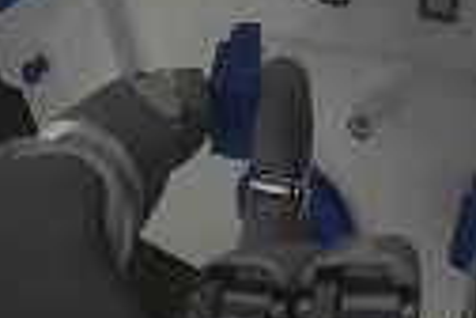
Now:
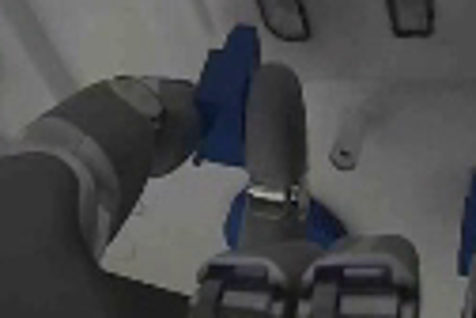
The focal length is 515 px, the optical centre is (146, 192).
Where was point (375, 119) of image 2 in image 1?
[393, 99]
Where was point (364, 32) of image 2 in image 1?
[396, 7]
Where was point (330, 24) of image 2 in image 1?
out of view
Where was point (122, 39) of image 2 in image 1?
out of view
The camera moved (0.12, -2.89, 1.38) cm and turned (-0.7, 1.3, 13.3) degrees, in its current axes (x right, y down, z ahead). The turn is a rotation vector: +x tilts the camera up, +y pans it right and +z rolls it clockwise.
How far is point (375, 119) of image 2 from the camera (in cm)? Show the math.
Same point in image 1: (393, 99)
Lens distortion: too large to triangulate
Estimated depth ~ 16.0 cm
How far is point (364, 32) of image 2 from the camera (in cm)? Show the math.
Same point in image 1: (396, 7)
Lens distortion: too large to triangulate
Estimated depth ~ 13.3 cm
